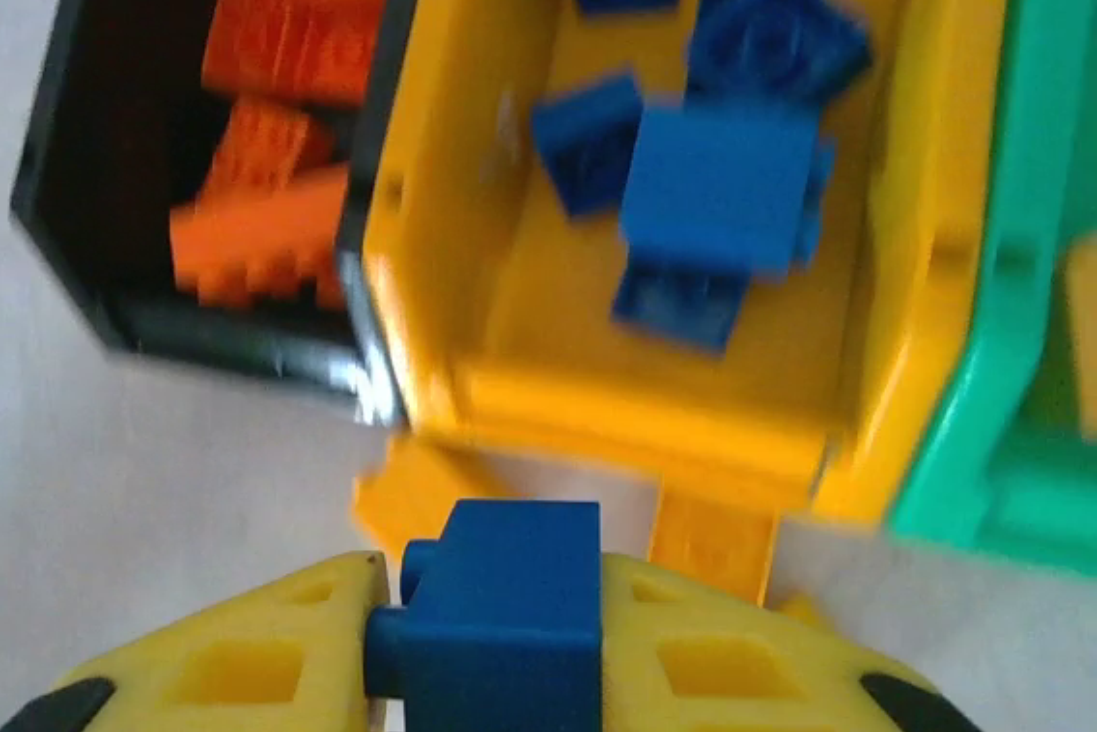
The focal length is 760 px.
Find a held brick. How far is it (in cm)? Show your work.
Pixel: (499, 619)
Edges: (367, 635), (601, 635)
Apparent size = 601 - 367 = 234 px
True size ≈ 2.2 cm
Distance from the camera = focal length * true size / apparent size = 760 * 2.2 / 234 = 7.1 cm
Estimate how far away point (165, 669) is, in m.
0.07
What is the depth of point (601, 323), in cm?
22.9
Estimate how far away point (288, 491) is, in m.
0.27
